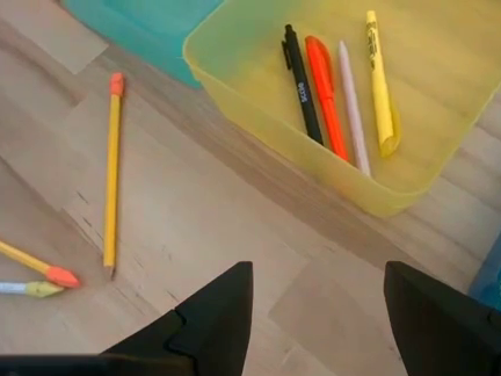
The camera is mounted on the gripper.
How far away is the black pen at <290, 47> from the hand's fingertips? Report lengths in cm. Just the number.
26.0

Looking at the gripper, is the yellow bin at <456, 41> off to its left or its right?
right

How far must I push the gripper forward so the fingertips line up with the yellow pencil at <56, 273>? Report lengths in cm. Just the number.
13.9

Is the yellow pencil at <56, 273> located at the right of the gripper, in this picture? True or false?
False

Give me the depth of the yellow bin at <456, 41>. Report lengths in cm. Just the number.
31.8

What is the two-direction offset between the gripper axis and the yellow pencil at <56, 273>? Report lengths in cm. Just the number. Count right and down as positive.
-17.9, 8.1

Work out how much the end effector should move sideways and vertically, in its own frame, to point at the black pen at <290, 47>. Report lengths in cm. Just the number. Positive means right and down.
-1.2, -7.3

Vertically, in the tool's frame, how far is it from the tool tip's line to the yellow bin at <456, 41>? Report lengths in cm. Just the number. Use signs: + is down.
-7.8

